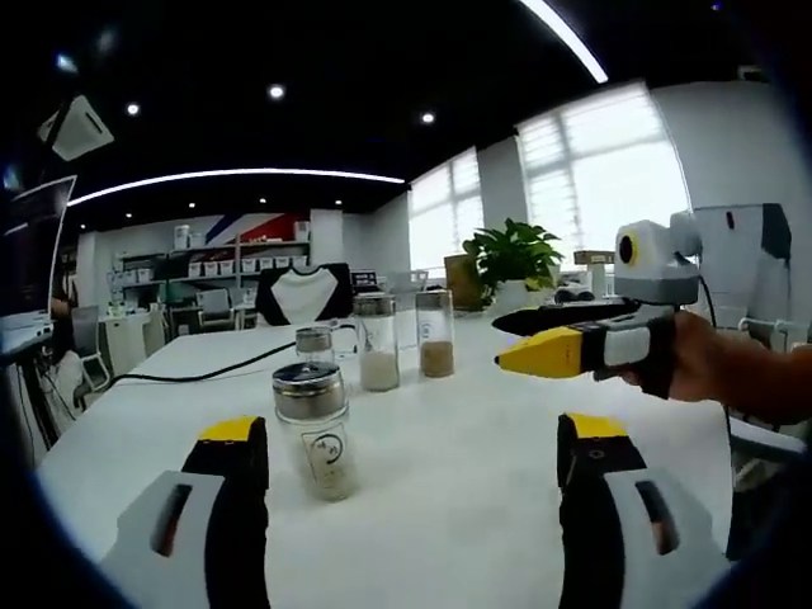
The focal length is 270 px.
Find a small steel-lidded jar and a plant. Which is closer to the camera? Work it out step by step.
Small steel-lidded jar: pixel (373, 310), depth ≈ 32.4 cm
Plant: pixel (520, 253), depth ≈ 90.3 cm
Comparison: 32.4 < 90.3
Closer: small steel-lidded jar
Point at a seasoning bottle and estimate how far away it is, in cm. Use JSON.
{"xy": [308, 387], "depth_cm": 13.0}
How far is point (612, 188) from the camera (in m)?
1.738
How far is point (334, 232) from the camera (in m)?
5.215
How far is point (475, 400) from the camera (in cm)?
29.0
